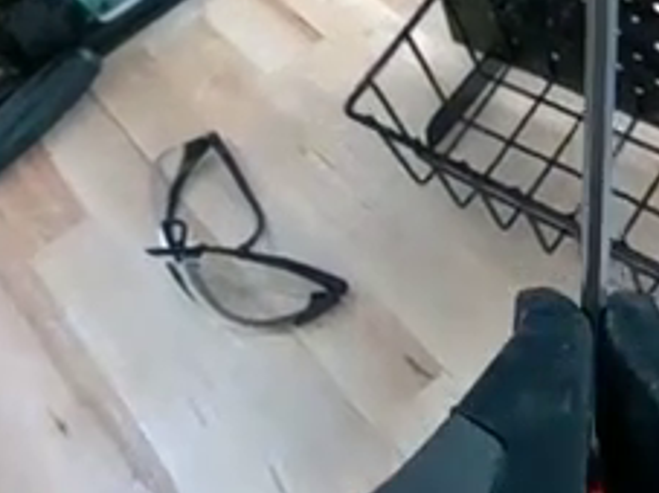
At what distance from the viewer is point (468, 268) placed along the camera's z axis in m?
0.488

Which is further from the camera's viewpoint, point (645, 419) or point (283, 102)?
point (283, 102)

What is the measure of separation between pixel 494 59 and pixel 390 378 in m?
0.198

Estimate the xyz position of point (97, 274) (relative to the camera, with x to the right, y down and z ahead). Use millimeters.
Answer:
(-128, 14, 568)

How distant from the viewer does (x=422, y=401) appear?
1.510 feet

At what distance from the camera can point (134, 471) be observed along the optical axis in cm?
49.5

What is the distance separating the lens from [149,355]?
52.7cm

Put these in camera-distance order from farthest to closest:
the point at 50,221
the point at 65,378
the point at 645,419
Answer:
the point at 50,221, the point at 65,378, the point at 645,419

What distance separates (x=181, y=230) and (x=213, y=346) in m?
0.081

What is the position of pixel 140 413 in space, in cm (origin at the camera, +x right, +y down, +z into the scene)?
(-9.3, 8.4, 51.1)

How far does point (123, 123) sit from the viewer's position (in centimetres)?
62.4

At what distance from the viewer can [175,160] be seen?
23.39 inches

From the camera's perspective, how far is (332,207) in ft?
1.762

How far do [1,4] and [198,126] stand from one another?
0.139 meters

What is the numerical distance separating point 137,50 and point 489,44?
0.252 m

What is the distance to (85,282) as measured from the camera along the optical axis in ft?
1.861

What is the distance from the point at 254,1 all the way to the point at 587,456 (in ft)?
1.984

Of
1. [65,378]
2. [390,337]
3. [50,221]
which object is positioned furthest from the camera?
[50,221]

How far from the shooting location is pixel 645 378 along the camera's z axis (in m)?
0.077

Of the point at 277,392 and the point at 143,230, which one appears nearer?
the point at 277,392

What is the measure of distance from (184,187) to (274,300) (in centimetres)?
10.5

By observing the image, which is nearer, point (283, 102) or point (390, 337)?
point (390, 337)

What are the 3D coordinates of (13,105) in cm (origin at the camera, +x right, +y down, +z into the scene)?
(-19.4, -9.0, 62.5)
